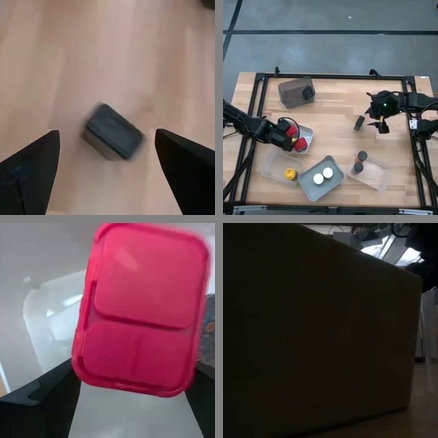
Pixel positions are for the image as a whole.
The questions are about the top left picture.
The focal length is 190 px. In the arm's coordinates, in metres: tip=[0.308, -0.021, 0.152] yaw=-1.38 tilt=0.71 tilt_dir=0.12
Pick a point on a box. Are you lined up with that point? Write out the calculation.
Box: at (114, 131)
Where the gripper would land, going straight down: (87, 161)
Error right in the image ≈ 0.020 m
Error up in the image ≈ 0.022 m
Image right, in the arm's axes = (cos(yaw), sin(yaw)) = (cos(-1.38), sin(-1.38)) = (0.190, -0.982)
Image up, in the arm's axes = (-sin(yaw), cos(yaw)) = (0.982, 0.190)
Move = error right · image right + error up · image up = 0.020 · (0.190, -0.982) + 0.022 · (0.982, 0.190) = (0.025, -0.015) m
New position = tip + move = (0.308, -0.021) + (0.025, -0.015) = (0.333, -0.036) m
Length of the move = √(0.025² + (-0.015)²) = 0.029 m
Lined up (within 0.02 m)? 0.029 ≥ 0.02, so no
